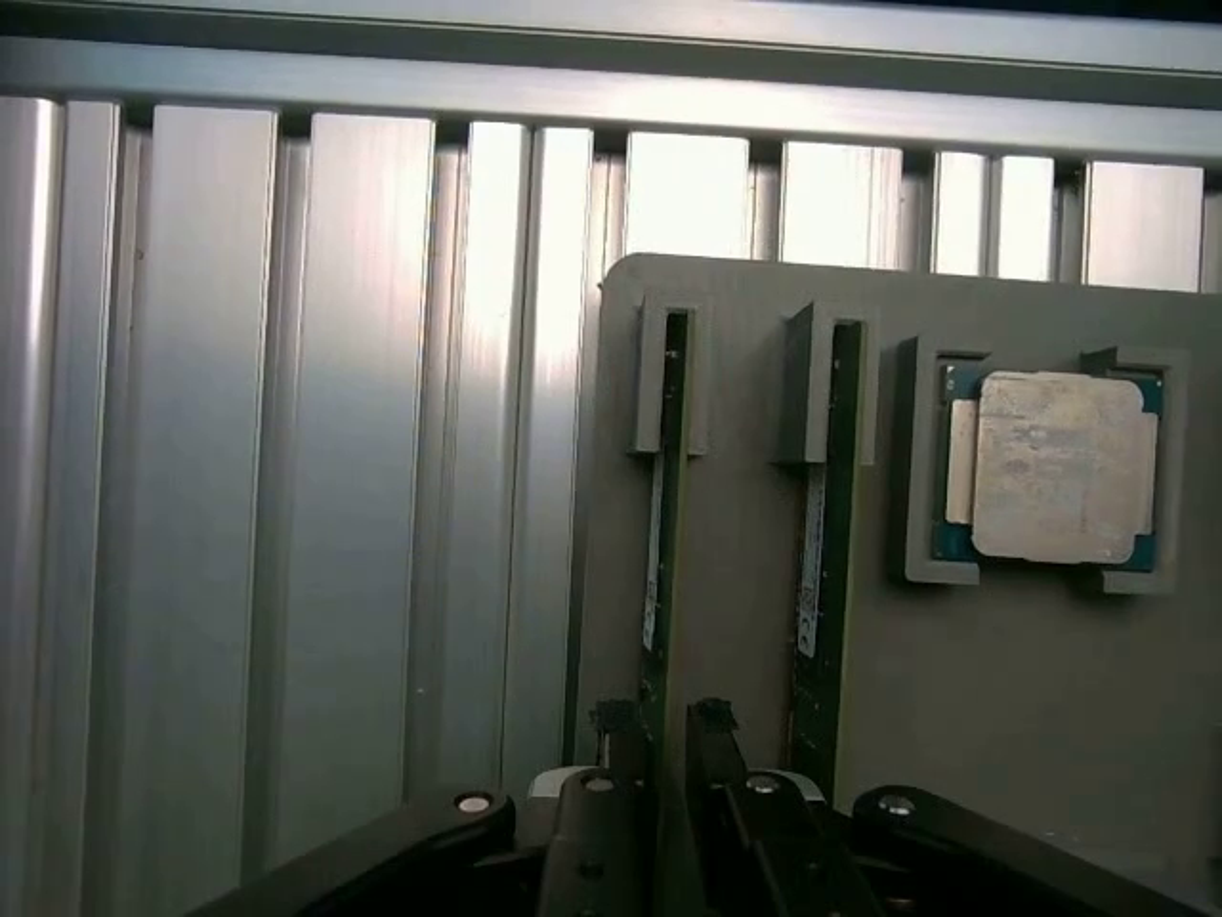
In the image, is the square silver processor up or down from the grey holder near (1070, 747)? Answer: up
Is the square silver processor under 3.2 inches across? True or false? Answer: True.
